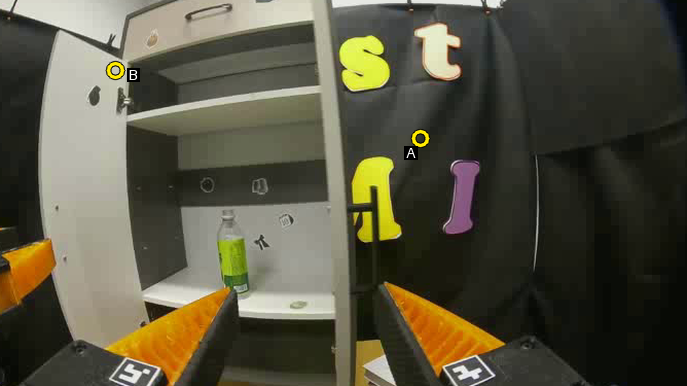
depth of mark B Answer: Estimated at 497 millimeters.
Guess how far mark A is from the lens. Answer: Roughly 1066 millimeters from the viewpoint.
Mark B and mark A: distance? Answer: Roughly 965 millimeters.
